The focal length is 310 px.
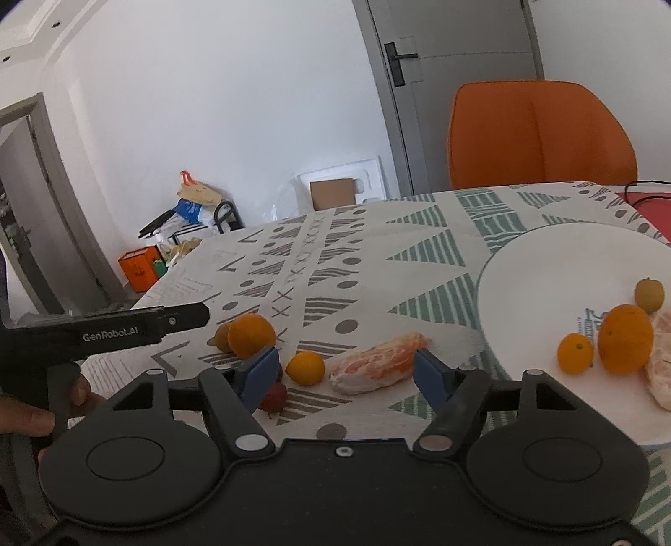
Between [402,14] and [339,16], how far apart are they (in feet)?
1.010

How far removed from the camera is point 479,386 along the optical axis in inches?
3.15

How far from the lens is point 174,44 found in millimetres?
1286

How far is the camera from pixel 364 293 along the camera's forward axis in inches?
10.73

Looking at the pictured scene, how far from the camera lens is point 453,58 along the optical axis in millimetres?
1182

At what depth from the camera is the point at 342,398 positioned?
193 millimetres

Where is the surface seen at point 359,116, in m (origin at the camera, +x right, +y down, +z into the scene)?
(0.074, -0.816, 1.450)

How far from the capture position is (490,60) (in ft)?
3.741

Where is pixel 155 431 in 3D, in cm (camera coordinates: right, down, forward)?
(-4.1, 3.3, 5.3)

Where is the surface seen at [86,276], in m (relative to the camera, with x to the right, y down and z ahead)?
(-2.264, -0.011, 2.051)

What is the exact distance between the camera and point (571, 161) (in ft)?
1.768

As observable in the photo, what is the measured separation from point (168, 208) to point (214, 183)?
0.460 meters

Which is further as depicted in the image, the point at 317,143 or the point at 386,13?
the point at 317,143

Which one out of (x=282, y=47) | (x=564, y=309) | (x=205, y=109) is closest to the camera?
(x=564, y=309)

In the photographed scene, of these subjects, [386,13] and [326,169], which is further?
[326,169]

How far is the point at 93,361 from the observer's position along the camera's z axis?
0.295 meters

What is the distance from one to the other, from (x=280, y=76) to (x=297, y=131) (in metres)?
0.329

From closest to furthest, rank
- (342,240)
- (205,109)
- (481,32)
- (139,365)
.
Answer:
(139,365)
(342,240)
(481,32)
(205,109)

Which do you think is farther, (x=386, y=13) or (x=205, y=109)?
(x=205, y=109)

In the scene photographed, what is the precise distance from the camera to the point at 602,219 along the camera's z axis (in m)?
0.265

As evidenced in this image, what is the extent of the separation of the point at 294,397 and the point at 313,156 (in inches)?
62.74

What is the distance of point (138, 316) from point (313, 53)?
1.617 meters

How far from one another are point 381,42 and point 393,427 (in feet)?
5.280
